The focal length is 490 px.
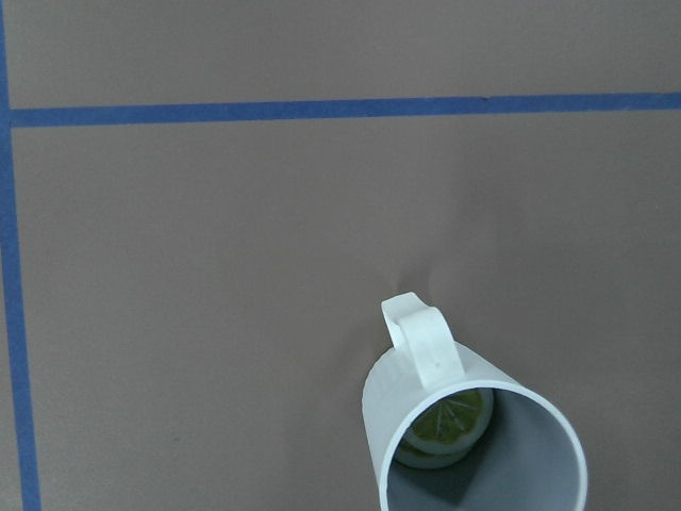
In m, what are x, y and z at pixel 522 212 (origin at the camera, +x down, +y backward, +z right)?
(-0.026, -0.285, 0.105)

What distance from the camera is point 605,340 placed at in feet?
0.954

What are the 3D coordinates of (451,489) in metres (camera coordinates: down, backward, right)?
(0.121, -0.259, 0.058)

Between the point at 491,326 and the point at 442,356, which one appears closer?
the point at 442,356

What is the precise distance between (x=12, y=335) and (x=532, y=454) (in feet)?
0.925

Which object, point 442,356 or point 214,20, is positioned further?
point 214,20

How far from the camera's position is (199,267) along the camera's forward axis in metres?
0.277

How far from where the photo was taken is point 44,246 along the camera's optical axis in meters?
0.271

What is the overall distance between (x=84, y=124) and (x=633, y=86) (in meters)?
0.310

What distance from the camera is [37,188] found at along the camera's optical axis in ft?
0.885

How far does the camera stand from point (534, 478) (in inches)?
9.30

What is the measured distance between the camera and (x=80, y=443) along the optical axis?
0.278 meters

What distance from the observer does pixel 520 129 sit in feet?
0.925

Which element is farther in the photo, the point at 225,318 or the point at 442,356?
the point at 225,318

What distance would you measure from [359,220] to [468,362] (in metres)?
0.104

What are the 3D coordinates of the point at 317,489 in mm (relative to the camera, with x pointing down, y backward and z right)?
(134, -287, -14)

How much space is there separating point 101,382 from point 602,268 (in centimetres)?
29.4

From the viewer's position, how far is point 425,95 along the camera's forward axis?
0.278 meters

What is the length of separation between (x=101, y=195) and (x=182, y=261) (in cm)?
5.6

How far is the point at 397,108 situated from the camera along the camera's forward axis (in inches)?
10.94

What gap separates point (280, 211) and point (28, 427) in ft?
0.611
